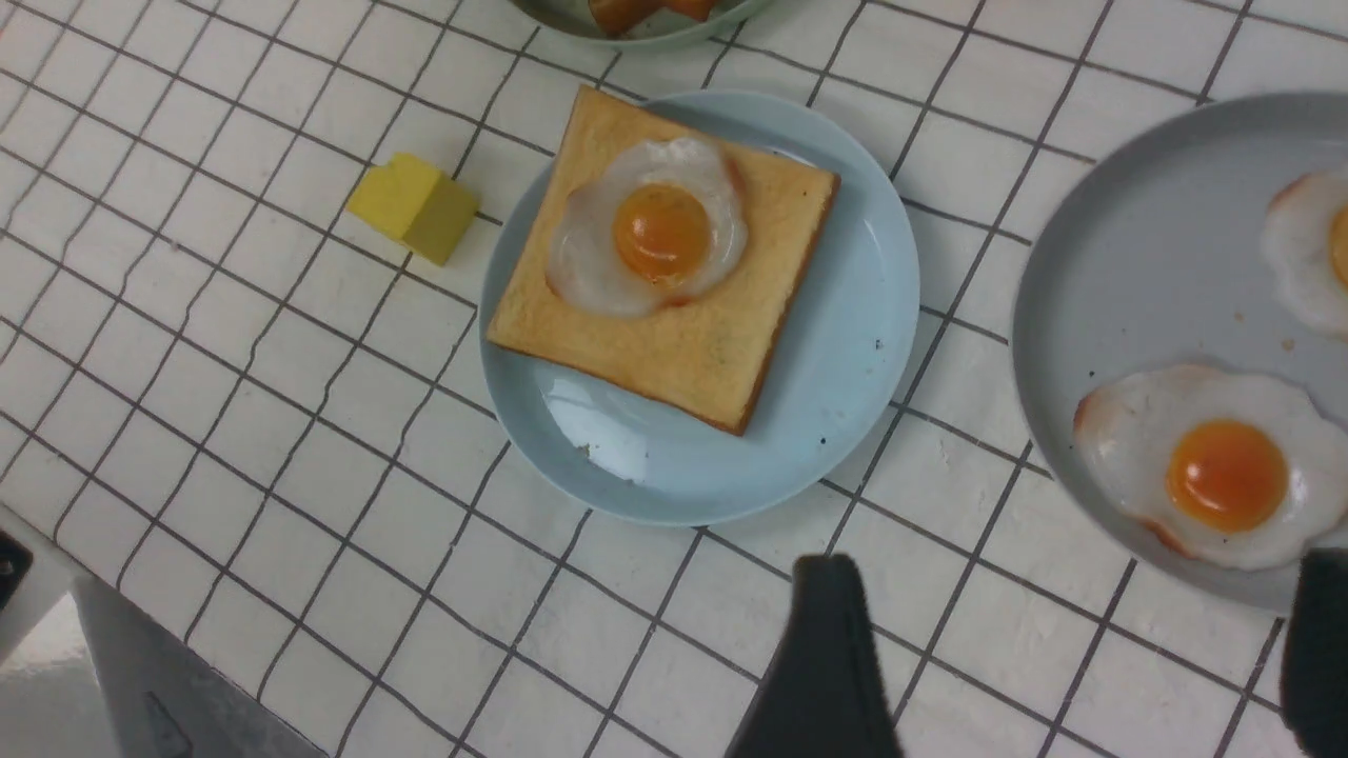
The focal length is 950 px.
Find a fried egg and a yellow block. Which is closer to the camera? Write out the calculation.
Fried egg: pixel (1214, 454), depth: about 33.1 cm
Yellow block: pixel (409, 201), depth: about 43.0 cm
Depths: 33.1 < 43.0
Closer to the camera: fried egg
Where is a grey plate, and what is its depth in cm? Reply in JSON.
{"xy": [1144, 296], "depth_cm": 36.1}
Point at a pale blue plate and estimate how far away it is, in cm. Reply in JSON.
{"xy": [629, 454], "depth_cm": 40.9}
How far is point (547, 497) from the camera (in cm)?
41.4
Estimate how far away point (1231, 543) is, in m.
0.327
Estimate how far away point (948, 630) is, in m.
0.349
